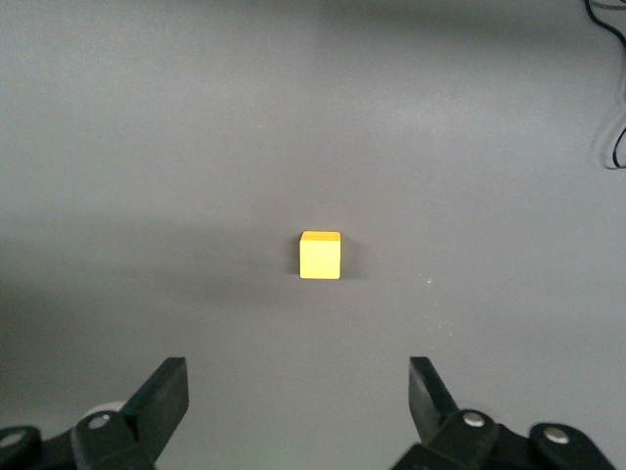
Work out how far the point at column 372, row 101 is from the camera's viewpoint. Report lengths in centimetres. Number only.
47.5
Work out how far the point at column 373, row 387 is from the camera's viewpoint. Report lengths in centimetres. Number only.
57.9
depth of the point at column 525, row 414
Report lengths in centimetres. Number only.
58.1
whether the point at column 557, row 348 is farther from the viewer than the point at column 443, row 111
(Y/N)
Y.
If I drew a straight line from the point at column 353, row 35 to the point at column 525, row 414, how long would it be, in centimetres? Number only.
60.3
